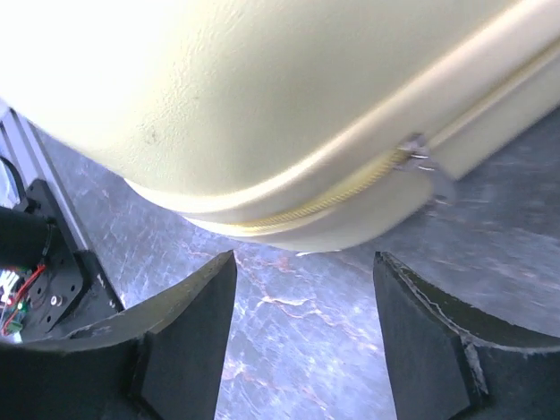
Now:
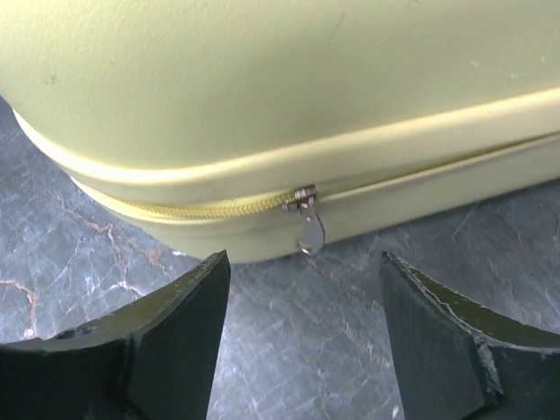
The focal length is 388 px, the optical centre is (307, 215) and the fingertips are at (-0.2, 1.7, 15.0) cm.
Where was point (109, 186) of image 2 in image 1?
[228, 217]
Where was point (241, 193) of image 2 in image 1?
[350, 171]
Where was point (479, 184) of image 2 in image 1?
out of view
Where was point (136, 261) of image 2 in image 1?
[269, 275]
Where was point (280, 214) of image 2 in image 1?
[397, 175]
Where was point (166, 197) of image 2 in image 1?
[280, 203]
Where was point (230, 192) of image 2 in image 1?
[338, 174]
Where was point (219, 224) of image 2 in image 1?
[339, 210]
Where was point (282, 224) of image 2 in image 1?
[405, 184]
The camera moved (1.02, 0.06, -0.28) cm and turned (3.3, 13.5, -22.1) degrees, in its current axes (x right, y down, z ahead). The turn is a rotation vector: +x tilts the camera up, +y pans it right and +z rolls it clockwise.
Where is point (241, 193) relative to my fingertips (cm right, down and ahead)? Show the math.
Same point in image 1: (350, 171)
Lens distortion: small
With the camera's turn undone = (350, 171) rotated by (-3.3, -13.5, 22.1) degrees = (269, 195)
Shift in x = 269 − 241 = 28 px
Pixels from centre = 269 − 307 = -38 px
Depth = (focal length × move right − pixels from centre × move ahead) ÷ shift = (388 × 1.02 − (-38) × (-0.28)) ÷ 28 = (395.76 − 10.64) ÷ 28 = 385.12 ÷ 28 = 13.8 cm
Right of the camera = (x − centre x) × depth ÷ focal length = (241 − 307) × 13.8 ÷ 388 = -2.3 cm
Down from the camera = (y − centre y) × depth ÷ focal length = (193 − 215) × 13.8 ÷ 388 = -0.8 cm
From the fingertips = (right, down, depth) − fingertips = (-2.3, -0.8, 13.8) − (-0.2, 1.7, 15.0) = (-2.1, -2.5, -1.2) cm
If I closed now, would that point be between the fingertips? no
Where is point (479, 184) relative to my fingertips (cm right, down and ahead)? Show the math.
Same point in image 1: out of view, so can't triangulate
Estimated depth ≈ 17.7 cm
Right of the camera = (x − centre x) × depth ÷ focal length = (479 − 307) × 17.7 ÷ 388 = 7.8 cm
Down from the camera = (y − centre y) × depth ÷ focal length = (184 − 215) × 17.7 ÷ 388 = -1.4 cm
From the fingertips = (right, down, depth) − fingertips = (7.8, -1.4, 17.7) − (-0.2, 1.7, 15.0) = (8.0, -3.1, 2.7) cm
If I closed now, would that point be between the fingertips? no
